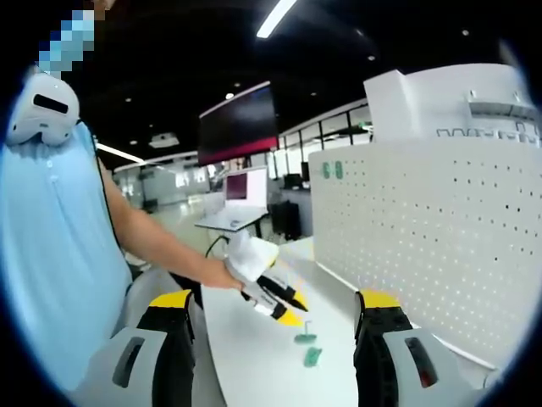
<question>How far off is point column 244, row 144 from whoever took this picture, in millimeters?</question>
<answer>around 815 mm</answer>
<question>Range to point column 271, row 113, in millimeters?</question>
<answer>around 708 mm</answer>
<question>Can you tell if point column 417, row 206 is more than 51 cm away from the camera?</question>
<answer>no</answer>
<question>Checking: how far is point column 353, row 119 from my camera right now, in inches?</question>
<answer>around 137 in</answer>
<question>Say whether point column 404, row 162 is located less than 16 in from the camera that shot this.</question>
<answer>yes</answer>
